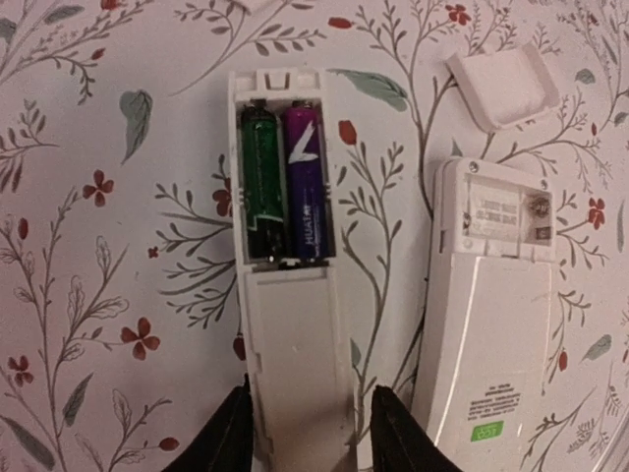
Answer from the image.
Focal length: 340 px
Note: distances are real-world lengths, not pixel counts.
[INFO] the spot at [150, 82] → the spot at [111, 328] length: 4 in
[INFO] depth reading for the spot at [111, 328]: 4 in
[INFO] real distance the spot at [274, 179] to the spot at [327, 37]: 3 in
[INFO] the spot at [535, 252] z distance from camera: 4 in
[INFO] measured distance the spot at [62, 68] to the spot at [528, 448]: 11 in
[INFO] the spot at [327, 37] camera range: 5 in
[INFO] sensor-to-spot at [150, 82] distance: 4 in
